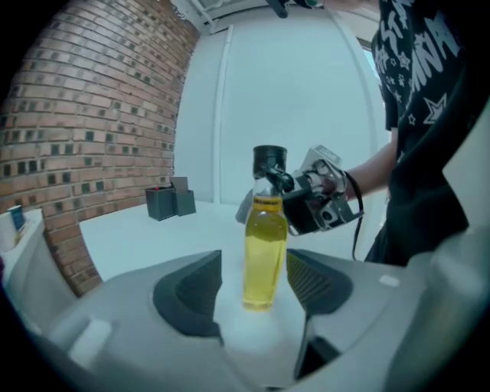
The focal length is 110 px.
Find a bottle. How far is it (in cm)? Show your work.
Position in the image: (266, 227)
Endpoints: (245, 227), (287, 229)
Size in pixels = √((287 - 245)² + (229 - 227)²) = 42 px
Actual size ≈ 3.7 cm
Depth = focal length × actual size / size in pixels = 110 × 3.7 / 42 = 9.7 cm
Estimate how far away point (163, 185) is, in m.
0.70
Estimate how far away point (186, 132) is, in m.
0.69
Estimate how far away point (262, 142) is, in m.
0.58
